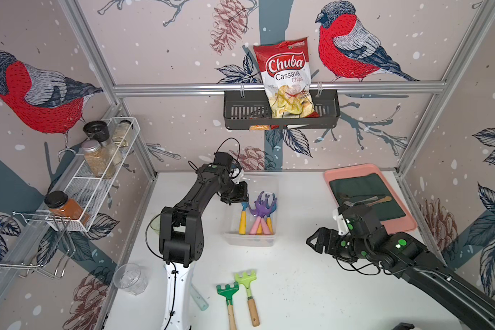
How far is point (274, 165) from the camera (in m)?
1.266
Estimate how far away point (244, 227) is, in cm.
95.7
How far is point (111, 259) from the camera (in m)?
0.960
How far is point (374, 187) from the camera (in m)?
1.159
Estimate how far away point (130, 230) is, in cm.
109.4
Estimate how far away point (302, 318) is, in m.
0.824
